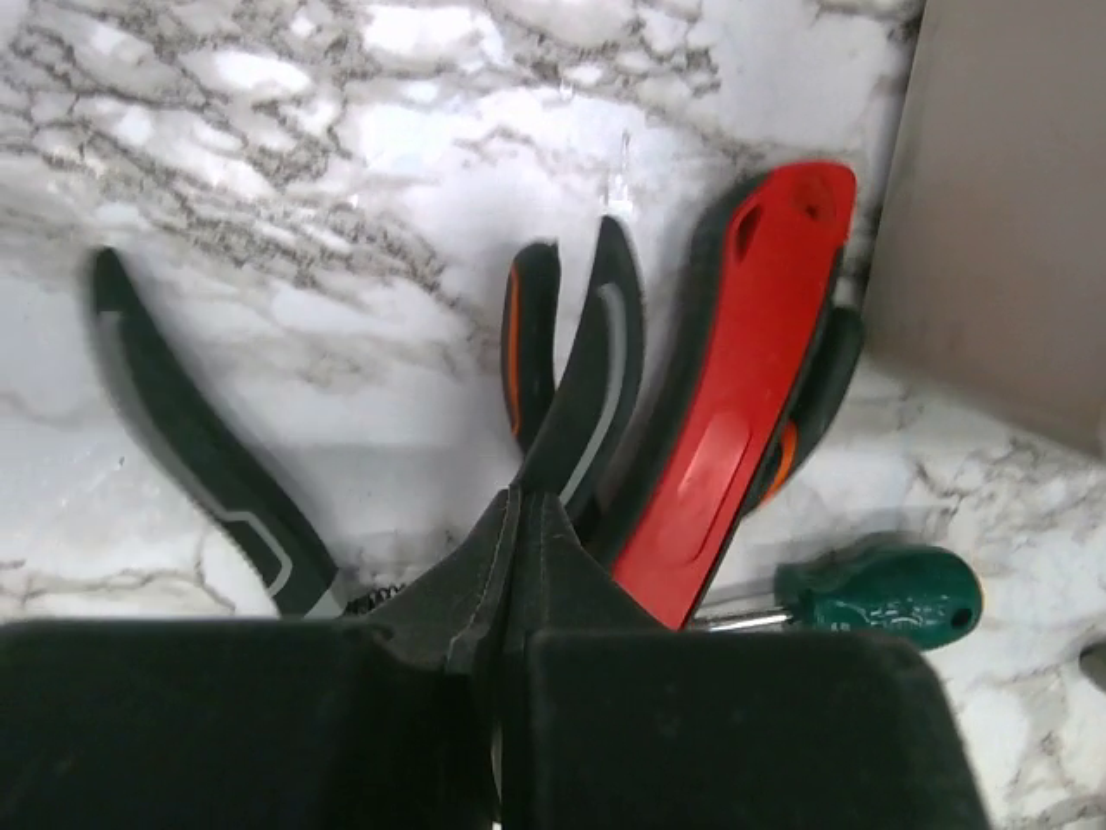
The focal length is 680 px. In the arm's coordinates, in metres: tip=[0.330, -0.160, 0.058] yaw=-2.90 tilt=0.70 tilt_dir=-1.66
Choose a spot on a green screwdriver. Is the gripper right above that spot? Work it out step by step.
Green screwdriver: pixel (911, 592)
Where the gripper would land: (494, 457)
Offset right in the picture ≈ 0.123 m
Offset up in the picture ≈ -0.045 m
Picture right, in the arm's axes = (cos(yaw), sin(yaw)) = (cos(-2.90), sin(-2.90)) = (-0.971, -0.239)
Picture up, in the arm's axes = (-sin(yaw), cos(yaw)) = (0.239, -0.971)
Move = offset right · picture right + offset up · picture up = 0.123 · (-0.971, -0.239) + (-0.045) · (0.239, -0.971) = (-0.130, 0.014) m
Target = tip + move = (0.330, -0.160) + (-0.130, 0.014) = (0.200, -0.146) m
Distance to move = √((-0.130)² + 0.014²) = 0.131 m
Lined up (within 0.02 m)? 0.131 ≥ 0.02, so no
